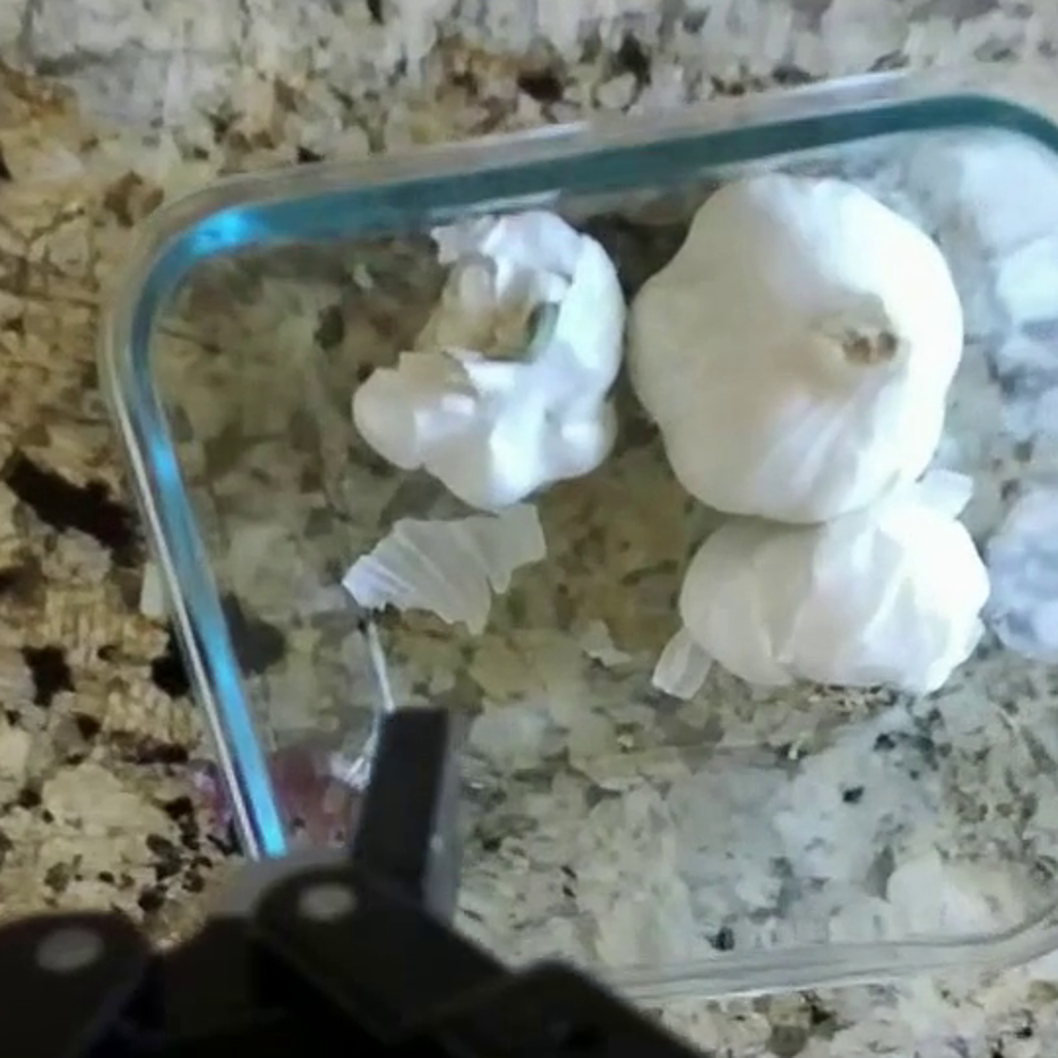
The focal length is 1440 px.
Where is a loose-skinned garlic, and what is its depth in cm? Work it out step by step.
Pixel: (506, 366)
Endpoints: (448, 491), (575, 231)
Size in the image = √((575 - 448)² + (491 - 231)²) = 289 px
Actual size ≈ 5.1 cm
Distance = focal length × actual size / size in the image = 1440 × 5.1 / 289 = 25.4 cm
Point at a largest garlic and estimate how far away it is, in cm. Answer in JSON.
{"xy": [801, 352], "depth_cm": 24.3}
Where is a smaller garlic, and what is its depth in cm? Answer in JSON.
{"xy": [840, 594], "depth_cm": 26.5}
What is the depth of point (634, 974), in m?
0.360
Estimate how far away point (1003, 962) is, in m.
0.357
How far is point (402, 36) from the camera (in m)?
0.264
